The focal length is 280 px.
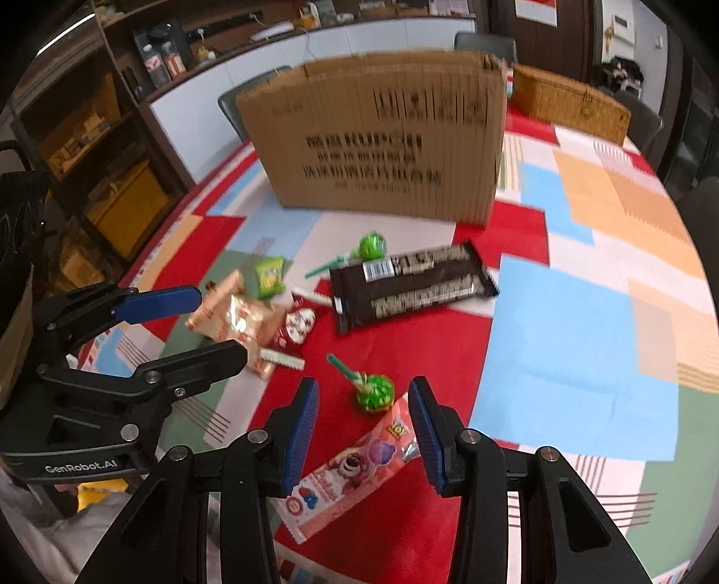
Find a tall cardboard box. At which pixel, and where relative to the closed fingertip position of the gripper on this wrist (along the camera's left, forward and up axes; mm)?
(387, 139), offset (-18, 62, 172)

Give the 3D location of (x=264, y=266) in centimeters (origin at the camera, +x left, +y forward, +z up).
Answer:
(9.5, 25.3, 4.2)

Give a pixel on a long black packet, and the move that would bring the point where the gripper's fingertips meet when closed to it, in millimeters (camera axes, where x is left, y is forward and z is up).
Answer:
[414,283], offset (-38, 80, 56)

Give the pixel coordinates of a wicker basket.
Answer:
(571, 103)

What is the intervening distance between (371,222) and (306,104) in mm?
134

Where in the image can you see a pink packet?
[355,472]

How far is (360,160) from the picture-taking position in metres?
0.218

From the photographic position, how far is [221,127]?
845 mm

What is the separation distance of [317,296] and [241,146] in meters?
0.477

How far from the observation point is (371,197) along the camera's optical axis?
0.836ft

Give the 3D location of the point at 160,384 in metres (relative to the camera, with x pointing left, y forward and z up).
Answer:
(0.078, 0.082, -0.029)

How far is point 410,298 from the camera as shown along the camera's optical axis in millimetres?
204

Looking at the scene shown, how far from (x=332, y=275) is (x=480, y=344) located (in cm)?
13.1

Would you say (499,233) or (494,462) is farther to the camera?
(499,233)

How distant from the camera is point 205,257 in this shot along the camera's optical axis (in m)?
0.301

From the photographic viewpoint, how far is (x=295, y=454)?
0.074 metres

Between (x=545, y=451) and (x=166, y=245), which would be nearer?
(x=545, y=451)

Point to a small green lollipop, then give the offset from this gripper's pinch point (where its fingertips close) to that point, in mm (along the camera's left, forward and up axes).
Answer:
[373,393], offset (-5, 37, -16)

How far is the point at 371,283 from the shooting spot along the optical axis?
8.49 inches

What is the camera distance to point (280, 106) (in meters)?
0.183

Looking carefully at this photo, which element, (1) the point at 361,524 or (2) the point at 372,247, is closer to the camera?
(1) the point at 361,524

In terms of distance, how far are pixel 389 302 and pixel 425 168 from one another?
0.379 ft
